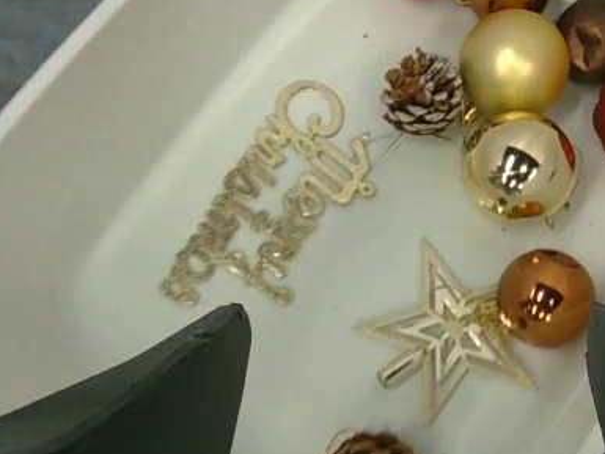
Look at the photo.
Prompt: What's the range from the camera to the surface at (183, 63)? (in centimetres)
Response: Approximately 36.2 cm

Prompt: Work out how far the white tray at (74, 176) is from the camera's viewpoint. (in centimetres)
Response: Approximately 34.3 cm

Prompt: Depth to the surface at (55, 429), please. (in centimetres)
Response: Approximately 8.6 cm

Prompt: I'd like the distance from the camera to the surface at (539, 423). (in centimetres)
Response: Approximately 30.0 cm

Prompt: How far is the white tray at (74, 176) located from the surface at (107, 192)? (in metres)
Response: Approximately 0.025 m

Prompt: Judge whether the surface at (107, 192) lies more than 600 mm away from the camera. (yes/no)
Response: No

